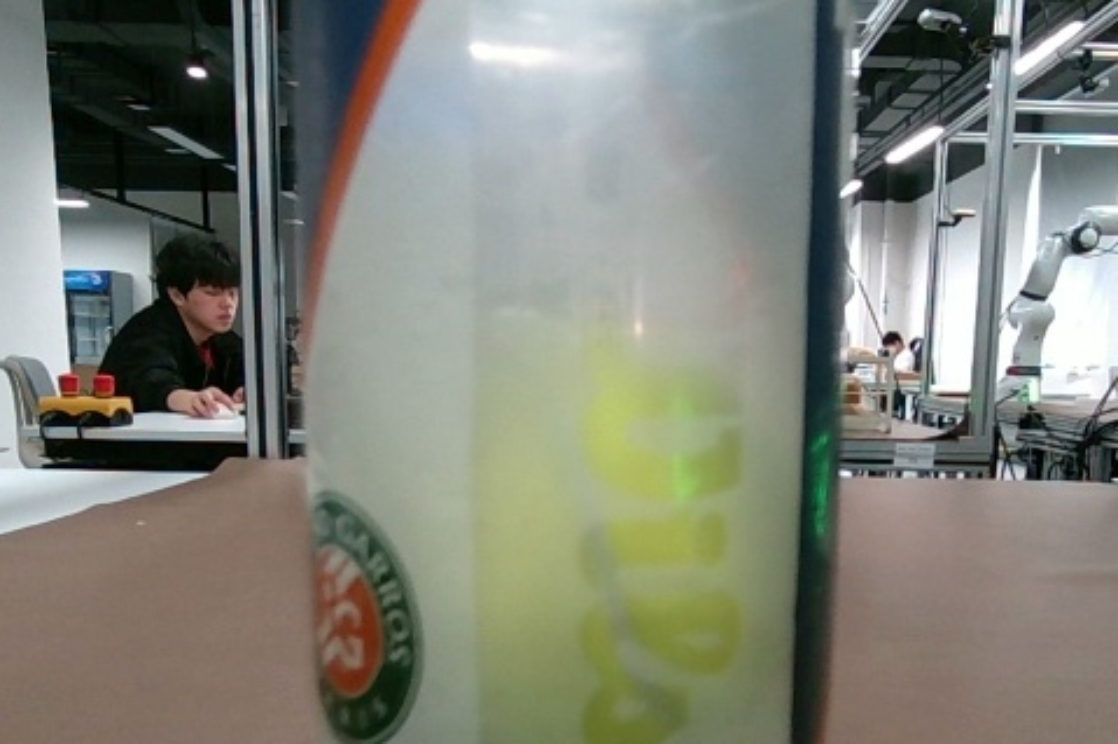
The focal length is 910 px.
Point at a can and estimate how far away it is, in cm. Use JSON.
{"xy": [575, 502], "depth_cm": 9.5}
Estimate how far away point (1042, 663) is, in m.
0.463
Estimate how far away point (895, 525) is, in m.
0.848
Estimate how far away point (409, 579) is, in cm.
10.0
